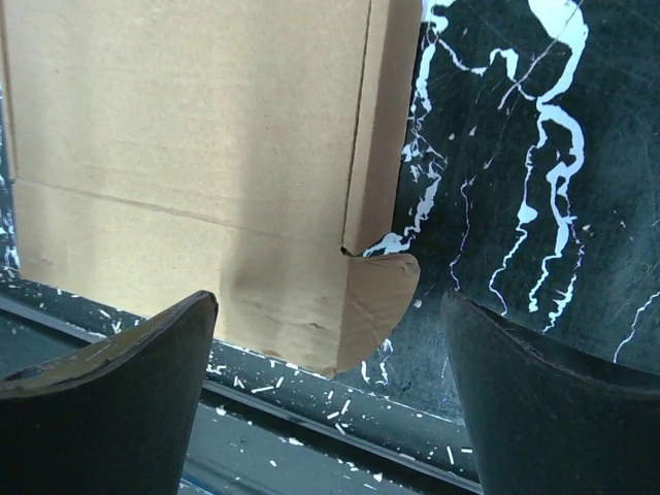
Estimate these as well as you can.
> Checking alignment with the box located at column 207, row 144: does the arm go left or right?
left
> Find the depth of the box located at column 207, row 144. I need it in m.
0.149 m
